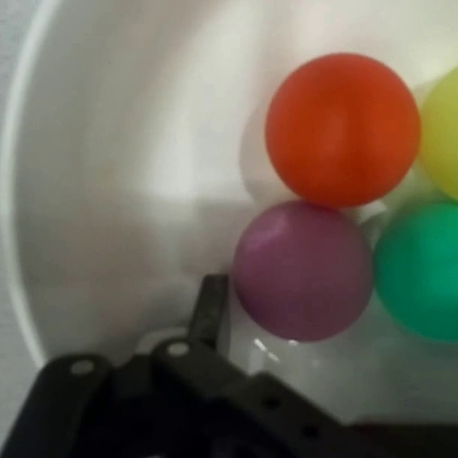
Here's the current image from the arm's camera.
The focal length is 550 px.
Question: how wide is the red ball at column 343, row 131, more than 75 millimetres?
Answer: No.

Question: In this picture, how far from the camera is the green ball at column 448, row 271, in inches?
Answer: 5.9 inches.

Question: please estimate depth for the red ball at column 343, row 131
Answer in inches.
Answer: Roughly 5.2 inches.

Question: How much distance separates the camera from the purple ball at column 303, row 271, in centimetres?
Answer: About 14.9 centimetres from the camera.

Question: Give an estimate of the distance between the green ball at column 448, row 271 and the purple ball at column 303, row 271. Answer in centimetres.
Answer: It's about 3.9 centimetres.

